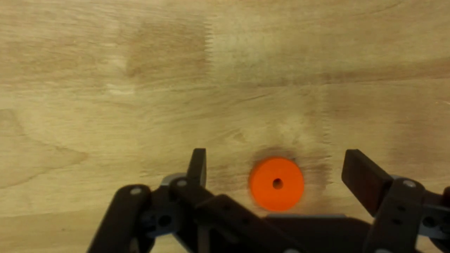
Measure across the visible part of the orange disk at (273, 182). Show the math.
Real size ≈ 3.9 cm
Endpoints: (248, 181), (304, 185)
Size in pixels = √((304 - 248)² + (185 - 181)²) = 56 px
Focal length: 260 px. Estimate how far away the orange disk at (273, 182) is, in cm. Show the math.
Distance from the camera = focal length · real size / size in pixels = 260 · 3.9 / 56 = 18.1 cm
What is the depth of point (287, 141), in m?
0.183
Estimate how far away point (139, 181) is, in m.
0.175
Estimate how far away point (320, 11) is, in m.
0.188
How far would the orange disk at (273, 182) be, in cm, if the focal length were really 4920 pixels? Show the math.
Distance from the camera = focal length · real size / size in pixels = 4920 · 3.9 / 56 = 342.6 cm
